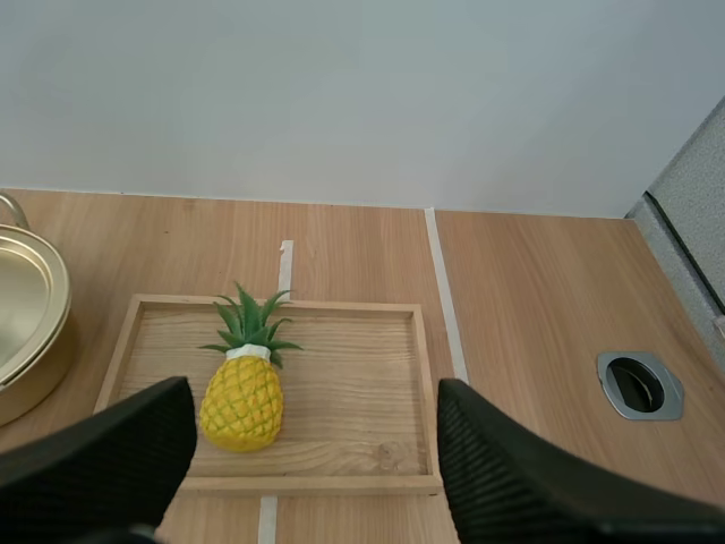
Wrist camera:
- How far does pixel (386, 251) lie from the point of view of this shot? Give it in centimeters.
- That's 47.6 cm.
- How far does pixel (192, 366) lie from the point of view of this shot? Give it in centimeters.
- That's 36.7 cm.
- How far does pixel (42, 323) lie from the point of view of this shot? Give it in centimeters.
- That's 30.7 cm.
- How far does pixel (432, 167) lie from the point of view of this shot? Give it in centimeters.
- That's 47.3 cm.
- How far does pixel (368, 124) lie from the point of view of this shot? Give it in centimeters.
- That's 42.8 cm.
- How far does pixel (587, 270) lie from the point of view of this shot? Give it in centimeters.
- That's 49.0 cm.
